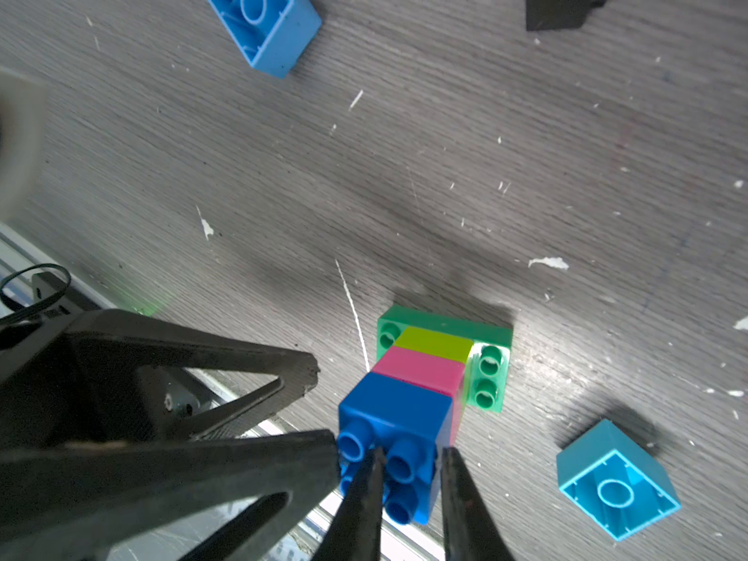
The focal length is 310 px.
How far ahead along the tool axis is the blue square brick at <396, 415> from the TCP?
0.6 centimeters

